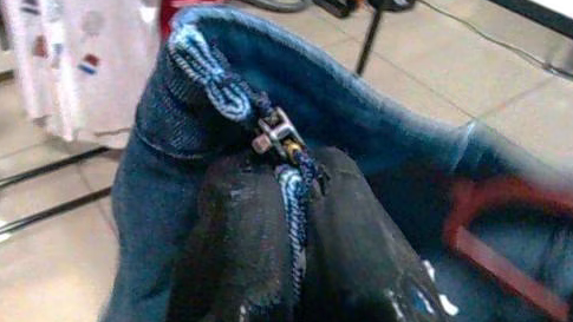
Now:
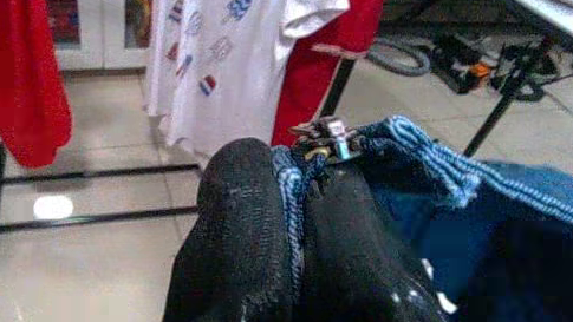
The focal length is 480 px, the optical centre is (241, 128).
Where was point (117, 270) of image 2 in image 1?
[50, 267]
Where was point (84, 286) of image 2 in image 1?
[20, 291]
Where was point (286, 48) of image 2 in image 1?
[152, 9]
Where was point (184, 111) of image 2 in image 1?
[73, 100]
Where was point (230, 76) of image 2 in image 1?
[110, 47]
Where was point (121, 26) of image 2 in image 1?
out of view
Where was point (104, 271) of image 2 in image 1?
[37, 271]
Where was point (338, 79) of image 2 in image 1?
hidden
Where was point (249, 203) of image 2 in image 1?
on the gripper
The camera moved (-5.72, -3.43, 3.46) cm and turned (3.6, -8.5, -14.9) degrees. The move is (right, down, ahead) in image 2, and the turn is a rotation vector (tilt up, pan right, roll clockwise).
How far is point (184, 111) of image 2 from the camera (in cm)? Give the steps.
Match in image 1: (73, 100)
Lens distortion: small
Without the rotation = (73, 100) rotated by (-3.6, 8.5, 14.9) degrees = (158, 99)
Disparity in x = 158 - 184 = -26 px
Pixels from centre = 158 - 241 = -83 px
Depth = (focal length * move right - pixels from centre * move ahead) / disparity = (480 * (-5.72) - (-83) * 3.46) / (-26) = (-2745.6 - (-287.18)) / (-26) = -2458.42 / (-26) = 94.6 cm
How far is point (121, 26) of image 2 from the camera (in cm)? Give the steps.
Match in image 1: out of view, so can't triangulate
Depth by eye ≈ 124.6 cm
